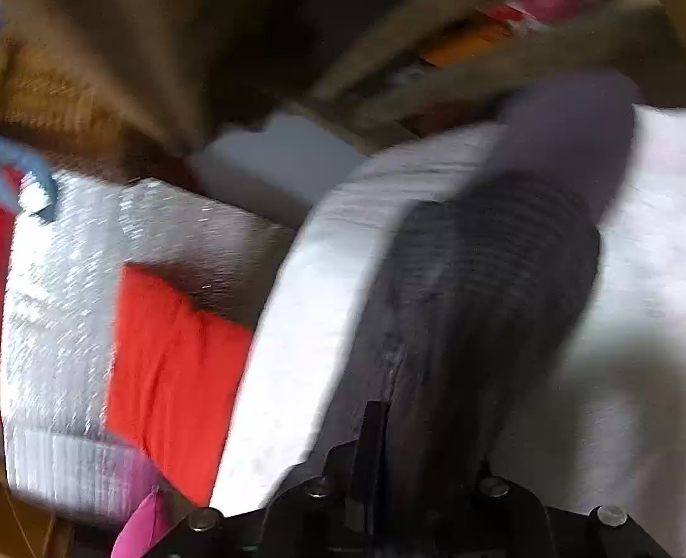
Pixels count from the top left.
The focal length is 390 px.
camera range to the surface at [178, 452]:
26 in
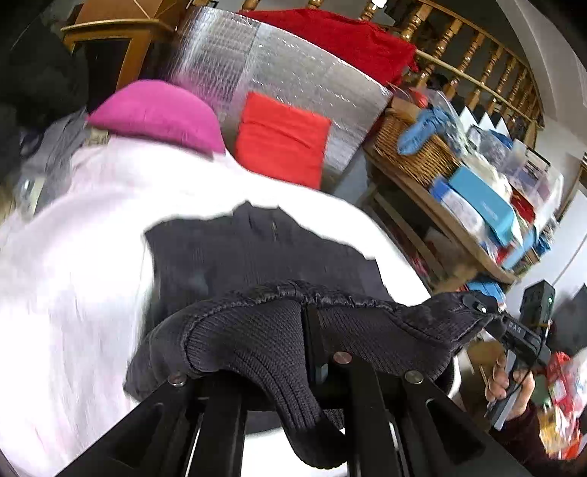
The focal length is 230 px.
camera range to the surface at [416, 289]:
28 in
